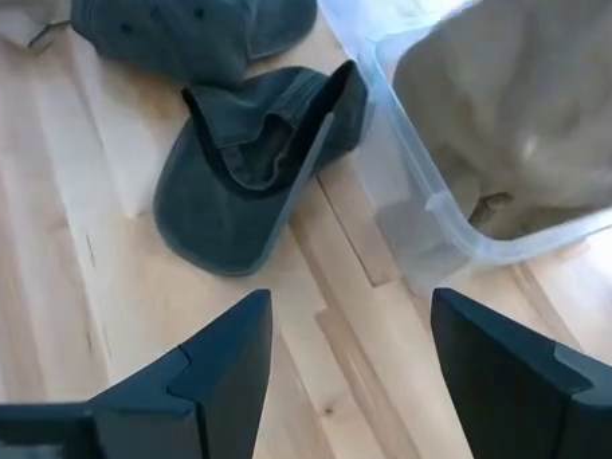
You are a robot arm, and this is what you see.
1. What move do the gripper fingers need, in their own frame, to reach the hat at (192, 39)?
a: 5.0 inches left, then 3.5 inches up, then 13.2 inches forward b: 5.0 inches right, then 3.5 inches up, then 13.2 inches forward c: 5.0 inches right, then 3.5 inches down, then 13.2 inches forward d: 5.0 inches left, then 3.5 inches down, then 13.2 inches forward
a
